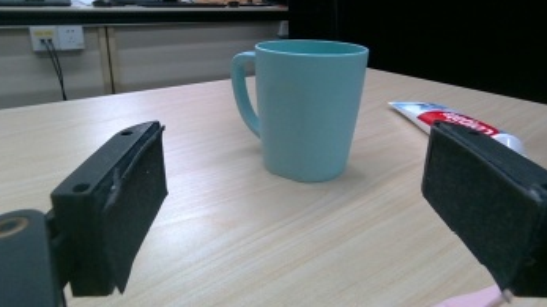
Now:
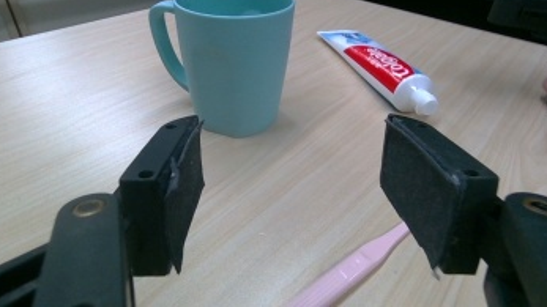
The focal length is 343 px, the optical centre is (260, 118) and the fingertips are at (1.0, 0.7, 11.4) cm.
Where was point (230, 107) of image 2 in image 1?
[299, 148]
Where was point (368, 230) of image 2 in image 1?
[453, 287]
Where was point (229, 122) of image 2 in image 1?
[295, 164]
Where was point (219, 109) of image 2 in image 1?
[287, 150]
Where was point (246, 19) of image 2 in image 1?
[321, 57]
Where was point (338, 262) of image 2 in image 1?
out of view
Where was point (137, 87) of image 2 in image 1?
[211, 134]
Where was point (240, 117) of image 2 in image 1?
[306, 160]
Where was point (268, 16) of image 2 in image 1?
[343, 57]
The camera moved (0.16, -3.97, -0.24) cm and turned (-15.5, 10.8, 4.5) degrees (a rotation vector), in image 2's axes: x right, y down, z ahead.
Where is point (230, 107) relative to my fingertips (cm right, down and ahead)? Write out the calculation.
In image 1: (299, 148)
Lens distortion: small
Corrected for the turn = (299, 148) rotated by (15.5, -10.8, -4.5) degrees = (232, 54)
Parallax in y = 54 − 107 = -53 px
Pixels from centre = 54 − 118 = -64 px
Depth = (focal length × move down − pixels from centre × move ahead) / parallax = (343 × (-3.97) − (-64) × (-0.24)) / (-53) = (-1361.71 − 15.36) / (-53) = -1377.07 / (-53) = 26.0 cm
Right of the camera = (x − centre x) × depth / focal length = (230 − 260) × 26.0 / 343 = -2.3 cm
Down from the camera = (y − centre y) × depth / focal length = (107 − 118) × 26.0 / 343 = -0.8 cm
Offset = (right, down, depth) − fingertips = (-2.3, -0.8, 26.0) − (1.0, 0.7, 11.4) = (-3.3, -1.5, 14.6) cm
Between the fingers? no
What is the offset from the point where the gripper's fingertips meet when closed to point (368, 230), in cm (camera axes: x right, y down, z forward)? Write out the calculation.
In image 1: (453, 287)
Lens distortion: small
Corrected for the turn = (453, 287) rotated by (15.5, -10.8, -4.5) degrees = (371, 164)
Parallax in y = 164 − 230 = -66 px
Pixels from centre = 164 − 118 = 46 px
Depth = (focal length × move down − pixels from centre × move ahead) / parallax = (343 × (-3.97) − 46 × (-0.24)) / (-66) = (-1361.71 − (-11.04)) / (-66) = -1350.67 / (-66) = 20.5 cm
Right of the camera = (x − centre x) × depth / focal length = (368 − 260) × 20.5 / 343 = 6.5 cm
Down from the camera = (y − centre y) × depth / focal length = (230 − 118) × 20.5 / 343 = 6.7 cm
Offset = (right, down, depth) − fingertips = (6.5, 6.7, 20.5) − (1.0, 0.7, 11.4) = (5.5, 6.0, 9.1) cm
Between the fingers? no
